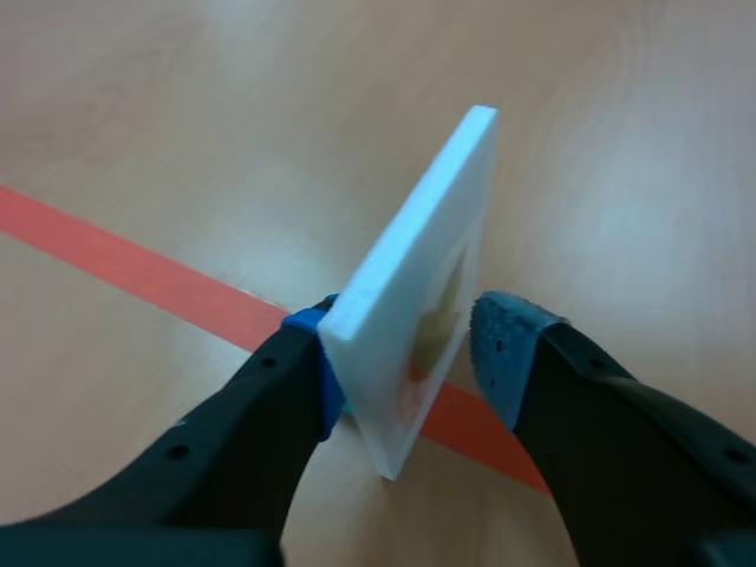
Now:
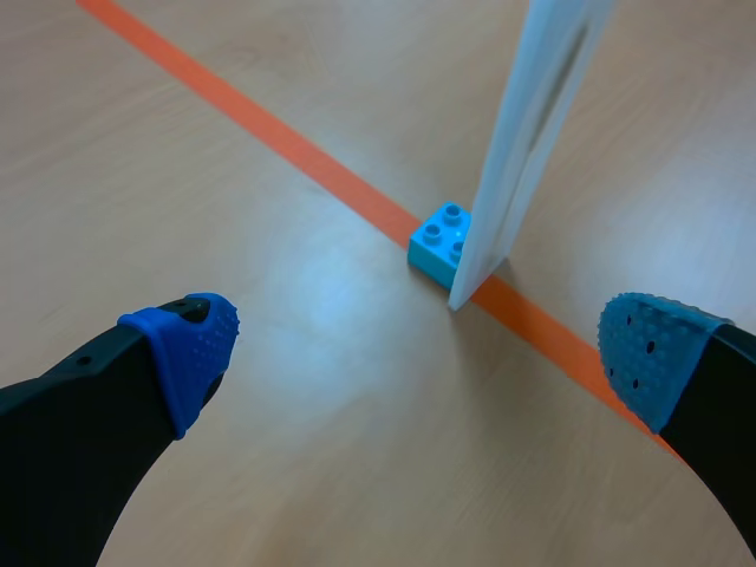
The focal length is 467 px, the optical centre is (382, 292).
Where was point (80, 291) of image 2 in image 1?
out of view
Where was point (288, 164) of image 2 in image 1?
[114, 290]
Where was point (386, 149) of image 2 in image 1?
[250, 227]
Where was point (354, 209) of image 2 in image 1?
[221, 333]
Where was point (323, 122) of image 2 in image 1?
[155, 212]
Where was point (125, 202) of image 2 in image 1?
out of view
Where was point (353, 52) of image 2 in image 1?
[183, 104]
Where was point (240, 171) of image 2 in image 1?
[43, 321]
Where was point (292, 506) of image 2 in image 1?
out of view
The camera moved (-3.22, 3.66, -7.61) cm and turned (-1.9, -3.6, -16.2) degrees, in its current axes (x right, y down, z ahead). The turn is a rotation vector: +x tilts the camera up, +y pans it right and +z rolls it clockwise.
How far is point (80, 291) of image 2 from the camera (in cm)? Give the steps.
Same point in image 1: out of view, so can't triangulate
Depth ≈ 21.2 cm
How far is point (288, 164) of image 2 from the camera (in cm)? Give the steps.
Same point in image 1: (114, 290)
Lens distortion: small
With the camera's turn undone = (114, 290) rotated by (1.9, 3.6, 16.2) degrees = (163, 207)
Disparity in x = 163 − 288 = -125 px
Pixels from centre = 163 − 382 = -219 px
Depth = (focal length × move right − pixels from centre × move ahead) / disparity = (467 × (-3.22) − (-219) × (-7.61)) / (-125) = (-1503.74 − 1666.59) / (-125) = -3170.33 / (-125) = 25.4 cm
